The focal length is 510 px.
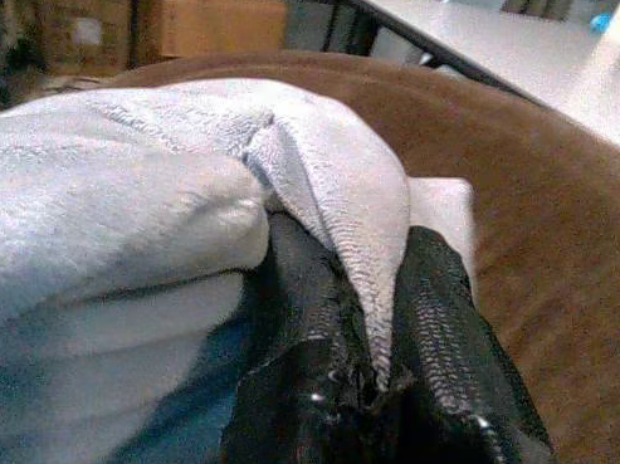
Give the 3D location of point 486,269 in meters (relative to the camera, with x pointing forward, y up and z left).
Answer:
(0.433, -0.032, -0.149)

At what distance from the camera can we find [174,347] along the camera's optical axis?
0.07 meters

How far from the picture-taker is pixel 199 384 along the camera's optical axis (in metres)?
0.08

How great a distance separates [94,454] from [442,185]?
3.59 inches

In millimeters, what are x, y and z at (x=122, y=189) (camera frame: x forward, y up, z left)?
(61, 5, 22)

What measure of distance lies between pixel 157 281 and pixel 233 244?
0.038 feet

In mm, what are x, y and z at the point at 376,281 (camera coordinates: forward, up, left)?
(69, -7, -9)

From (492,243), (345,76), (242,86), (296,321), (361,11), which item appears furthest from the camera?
(361,11)

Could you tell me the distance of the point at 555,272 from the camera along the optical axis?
399 millimetres

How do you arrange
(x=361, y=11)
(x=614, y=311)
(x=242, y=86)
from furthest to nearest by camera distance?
1. (x=361, y=11)
2. (x=614, y=311)
3. (x=242, y=86)

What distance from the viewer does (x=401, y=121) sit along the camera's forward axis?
52.3cm

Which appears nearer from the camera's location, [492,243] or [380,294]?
[380,294]

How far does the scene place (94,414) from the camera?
7.1cm

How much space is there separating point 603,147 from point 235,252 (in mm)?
486

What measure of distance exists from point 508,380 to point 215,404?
4.4 centimetres

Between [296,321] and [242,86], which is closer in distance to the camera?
[296,321]

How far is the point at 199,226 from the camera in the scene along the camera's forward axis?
66mm

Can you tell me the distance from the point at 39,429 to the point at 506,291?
400 millimetres

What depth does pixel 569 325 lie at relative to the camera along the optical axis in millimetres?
378

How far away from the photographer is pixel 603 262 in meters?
0.39

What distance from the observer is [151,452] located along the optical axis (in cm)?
7.7

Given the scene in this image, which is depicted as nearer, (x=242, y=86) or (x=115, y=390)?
(x=115, y=390)
